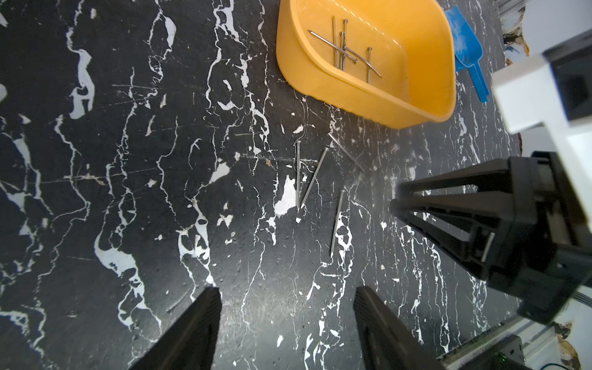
What's the fingertip-to-target distance if the target is the shallow round-cornered storage box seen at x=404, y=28 in cm? Answer: 37.2 centimetres
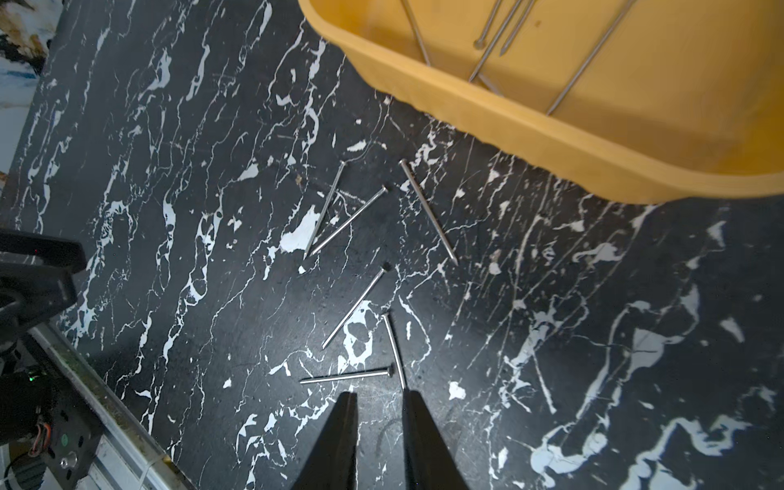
What's the fingertip-to-target distance if the target is the shallow round-cornered storage box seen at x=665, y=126 in cm? Answer: 18.9 centimetres
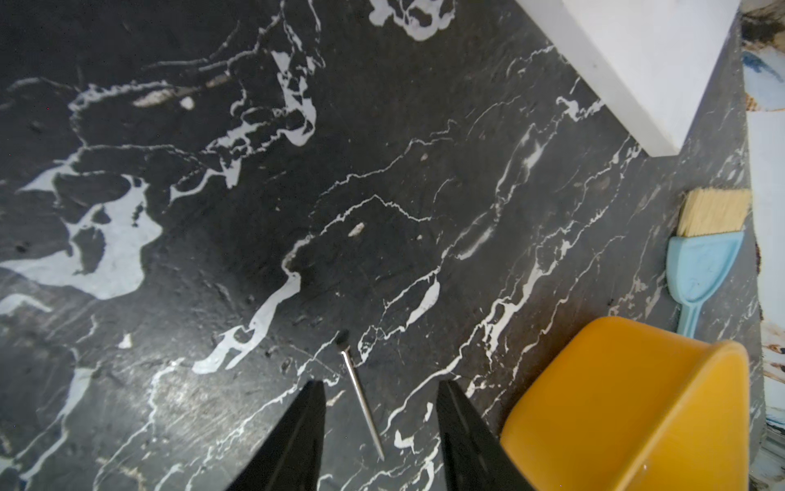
What's the fingertip-to-target distance if the target is the blue dustpan in cm? Answer: 32.2 centimetres
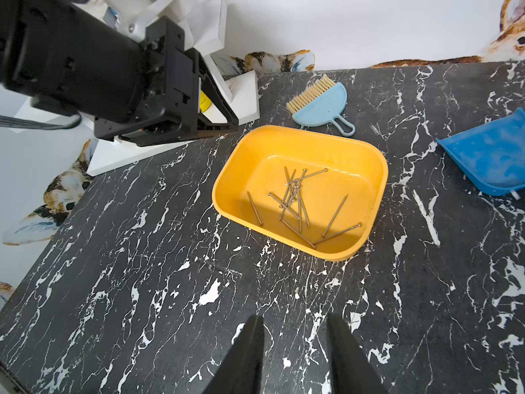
What's the fingertip-to-target distance if the target is the dark blue dustpan in cm? Answer: 38.7 centimetres
